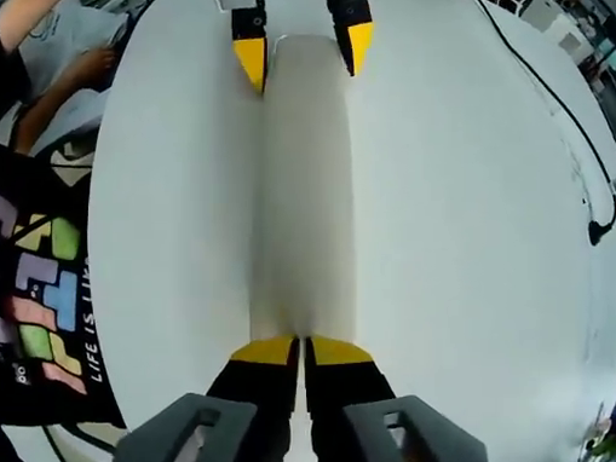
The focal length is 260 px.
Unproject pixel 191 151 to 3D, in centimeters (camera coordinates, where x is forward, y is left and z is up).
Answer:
(17.0, 8.7, 5.9)

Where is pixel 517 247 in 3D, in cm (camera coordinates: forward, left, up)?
(17.8, -19.5, -1.7)

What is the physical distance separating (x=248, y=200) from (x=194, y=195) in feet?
0.131

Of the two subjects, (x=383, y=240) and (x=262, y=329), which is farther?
(x=383, y=240)

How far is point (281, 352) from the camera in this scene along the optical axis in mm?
86

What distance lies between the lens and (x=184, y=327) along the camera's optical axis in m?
0.150

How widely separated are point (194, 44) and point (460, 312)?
34.7cm

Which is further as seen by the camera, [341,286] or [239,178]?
[239,178]

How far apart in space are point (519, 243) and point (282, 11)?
0.345 meters

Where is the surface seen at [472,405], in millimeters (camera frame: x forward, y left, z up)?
(152, -148, -158)

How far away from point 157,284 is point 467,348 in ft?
0.788

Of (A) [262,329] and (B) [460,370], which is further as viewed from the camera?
(B) [460,370]

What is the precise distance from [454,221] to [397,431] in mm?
166

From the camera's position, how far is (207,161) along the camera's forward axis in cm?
17.0

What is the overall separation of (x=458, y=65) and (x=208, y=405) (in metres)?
0.348

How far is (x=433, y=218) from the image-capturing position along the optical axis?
0.575 feet

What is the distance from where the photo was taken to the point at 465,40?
0.740ft

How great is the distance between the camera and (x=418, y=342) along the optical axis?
0.159 meters

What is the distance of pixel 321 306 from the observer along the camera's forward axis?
13.5 cm

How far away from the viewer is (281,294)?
136 mm

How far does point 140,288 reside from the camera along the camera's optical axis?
0.151m
